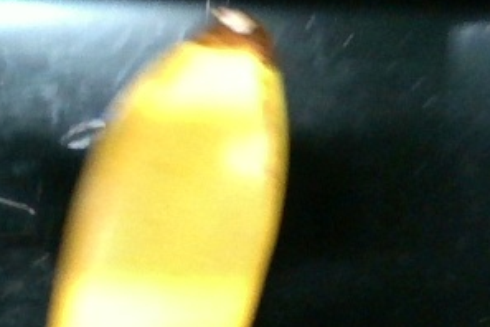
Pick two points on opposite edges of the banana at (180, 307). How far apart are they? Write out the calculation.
Actual size ≈ 3.9 cm
Endpoints: (55, 280), (249, 322)
Apparent size = √((249 - 55)² + (322 - 280)²) = 198 px
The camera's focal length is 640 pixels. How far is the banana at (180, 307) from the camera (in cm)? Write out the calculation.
Distance from the camera = focal length · actual size / apparent size = 640 · 3.9 / 198 = 12.6 cm
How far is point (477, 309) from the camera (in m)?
0.15
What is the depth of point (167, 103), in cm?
11.8
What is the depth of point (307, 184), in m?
0.14
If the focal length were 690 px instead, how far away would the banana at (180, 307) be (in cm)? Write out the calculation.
Distance from the camera = focal length · actual size / apparent size = 690 · 3.9 / 198 = 13.6 cm
